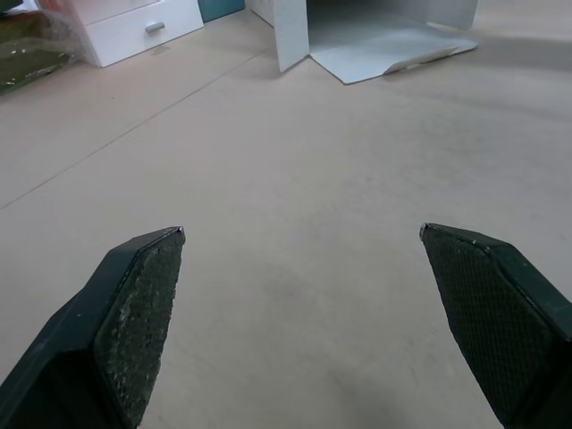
Between pixel column 399, row 366 and pixel column 298, row 309, the more distant from the lens is pixel column 298, row 309.
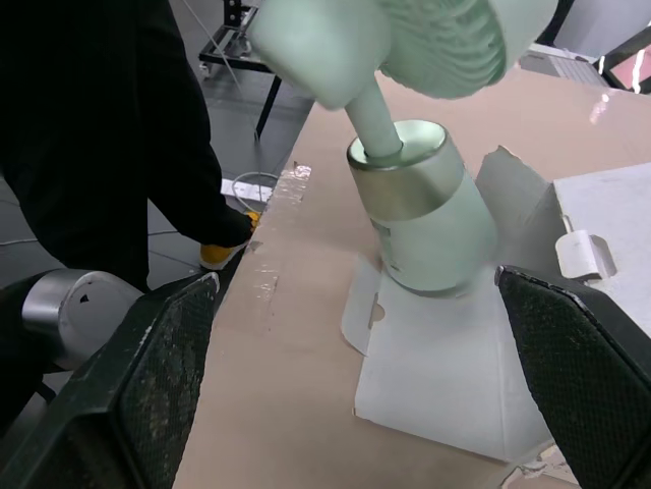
Between pixel column 493, row 422 and pixel column 615, row 363, the more distant from the lens is pixel column 493, row 422.
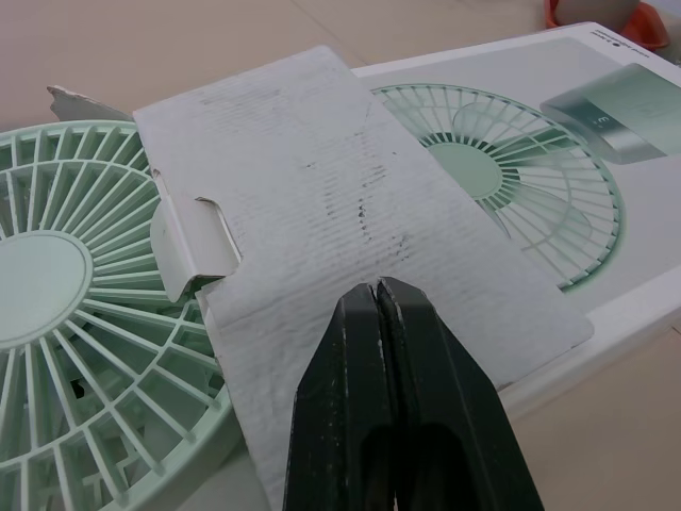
Between pixel column 545, row 34 and pixel column 129, row 346, the more distant from the lens is pixel column 545, row 34.
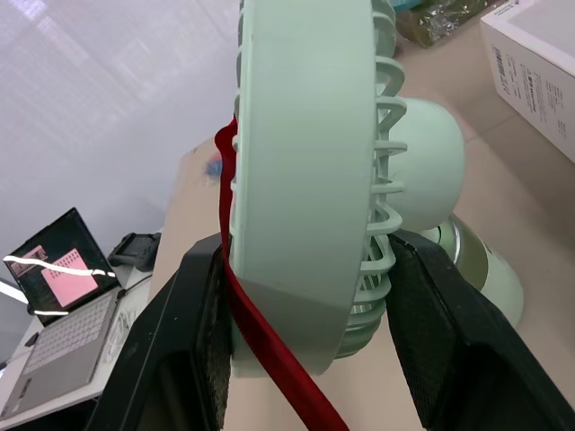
Between pixel column 328, row 200 and pixel column 137, row 263, the more distant from the lens is pixel column 137, row 263.
